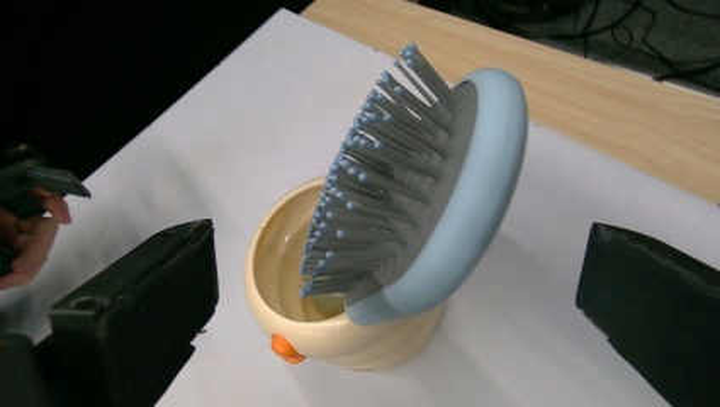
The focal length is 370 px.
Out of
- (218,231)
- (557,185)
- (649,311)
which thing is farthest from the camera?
(218,231)

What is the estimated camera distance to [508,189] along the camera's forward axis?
0.08 meters

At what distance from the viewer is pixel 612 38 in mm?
1158

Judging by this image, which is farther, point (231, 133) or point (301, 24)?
point (301, 24)

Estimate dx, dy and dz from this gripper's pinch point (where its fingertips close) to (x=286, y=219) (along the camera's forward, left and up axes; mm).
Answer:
(108, 52, -3)

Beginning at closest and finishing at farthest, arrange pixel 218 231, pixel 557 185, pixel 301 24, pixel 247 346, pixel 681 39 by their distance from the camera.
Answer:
pixel 557 185 → pixel 247 346 → pixel 218 231 → pixel 301 24 → pixel 681 39

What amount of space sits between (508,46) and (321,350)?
350 millimetres

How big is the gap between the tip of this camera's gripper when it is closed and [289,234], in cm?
12.4

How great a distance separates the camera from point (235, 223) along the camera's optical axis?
35.7 centimetres

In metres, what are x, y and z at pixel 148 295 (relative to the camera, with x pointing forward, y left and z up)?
(0.063, 0.036, -0.016)

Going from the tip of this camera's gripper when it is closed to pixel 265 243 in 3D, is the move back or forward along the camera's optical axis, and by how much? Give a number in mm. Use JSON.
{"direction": "forward", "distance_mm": 100}

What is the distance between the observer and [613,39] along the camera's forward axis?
45.37 inches

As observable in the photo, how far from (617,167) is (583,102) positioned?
0.09 meters

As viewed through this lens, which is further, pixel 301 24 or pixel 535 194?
pixel 301 24

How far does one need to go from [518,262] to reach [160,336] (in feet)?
0.77

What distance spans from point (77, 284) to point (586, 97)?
21.07 inches

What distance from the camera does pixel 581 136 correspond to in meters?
0.30

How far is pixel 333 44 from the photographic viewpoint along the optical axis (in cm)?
44.2

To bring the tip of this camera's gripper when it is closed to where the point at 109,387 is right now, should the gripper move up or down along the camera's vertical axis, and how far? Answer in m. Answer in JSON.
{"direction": "down", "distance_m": 0.021}

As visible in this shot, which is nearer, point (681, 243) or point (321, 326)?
point (321, 326)

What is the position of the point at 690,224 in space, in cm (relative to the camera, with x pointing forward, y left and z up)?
(22.5, -20.3, -1.3)

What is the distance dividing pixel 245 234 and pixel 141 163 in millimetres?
216

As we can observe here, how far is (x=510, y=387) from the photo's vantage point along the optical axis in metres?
0.22

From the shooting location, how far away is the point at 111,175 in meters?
0.47

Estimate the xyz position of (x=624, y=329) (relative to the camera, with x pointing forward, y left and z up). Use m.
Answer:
(0.075, -0.054, -0.026)

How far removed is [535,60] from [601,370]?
0.916 feet

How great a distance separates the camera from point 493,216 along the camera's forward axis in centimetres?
7.8
